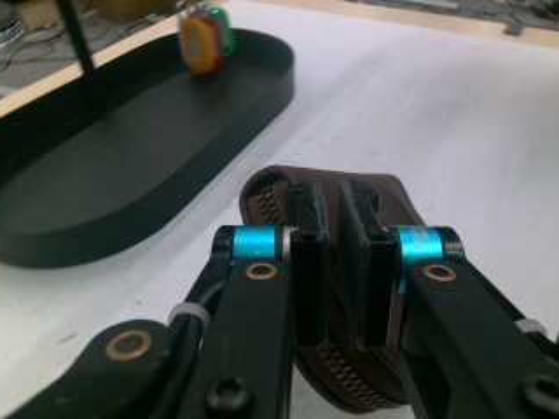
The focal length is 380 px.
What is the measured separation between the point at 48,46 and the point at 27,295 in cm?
236.0

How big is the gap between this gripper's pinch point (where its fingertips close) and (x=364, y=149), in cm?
18.8

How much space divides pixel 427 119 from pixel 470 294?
280 mm

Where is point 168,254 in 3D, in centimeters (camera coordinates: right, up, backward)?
(-6.4, -2.6, -22.3)

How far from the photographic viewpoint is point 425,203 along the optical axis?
243mm

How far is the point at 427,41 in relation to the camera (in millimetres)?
425

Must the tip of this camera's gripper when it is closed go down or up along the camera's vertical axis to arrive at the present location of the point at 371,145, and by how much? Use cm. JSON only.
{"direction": "up", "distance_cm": 5.7}

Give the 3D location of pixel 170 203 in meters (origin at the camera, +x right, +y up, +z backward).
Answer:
(-0.067, 0.004, -0.235)

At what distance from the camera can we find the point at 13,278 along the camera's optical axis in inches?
8.52

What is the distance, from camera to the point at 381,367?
9.4 cm

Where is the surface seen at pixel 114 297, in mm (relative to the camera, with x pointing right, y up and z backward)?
(-87, -47, -204)

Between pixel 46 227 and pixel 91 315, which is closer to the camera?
pixel 91 315

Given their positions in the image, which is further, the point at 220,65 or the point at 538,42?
the point at 538,42

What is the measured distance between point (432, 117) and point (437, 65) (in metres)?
0.105

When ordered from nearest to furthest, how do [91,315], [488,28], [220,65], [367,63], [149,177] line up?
[91,315] < [149,177] < [220,65] < [367,63] < [488,28]

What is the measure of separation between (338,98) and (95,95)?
20.9 cm

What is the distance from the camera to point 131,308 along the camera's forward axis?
199mm

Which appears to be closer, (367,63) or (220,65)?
(220,65)

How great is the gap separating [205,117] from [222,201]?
106 mm

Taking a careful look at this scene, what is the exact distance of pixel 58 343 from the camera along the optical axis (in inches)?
7.39

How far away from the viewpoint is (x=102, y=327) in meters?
0.193

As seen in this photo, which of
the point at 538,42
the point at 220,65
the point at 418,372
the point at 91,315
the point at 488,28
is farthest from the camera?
the point at 488,28

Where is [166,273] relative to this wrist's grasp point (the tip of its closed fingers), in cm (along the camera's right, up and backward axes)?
(-7.7, -2.8, -10.1)

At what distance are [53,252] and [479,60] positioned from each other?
0.418m

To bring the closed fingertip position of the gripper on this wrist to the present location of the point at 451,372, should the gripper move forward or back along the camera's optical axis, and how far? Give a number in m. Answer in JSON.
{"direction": "back", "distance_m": 0.061}

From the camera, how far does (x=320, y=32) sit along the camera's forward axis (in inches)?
17.77

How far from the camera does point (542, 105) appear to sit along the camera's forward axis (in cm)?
32.0
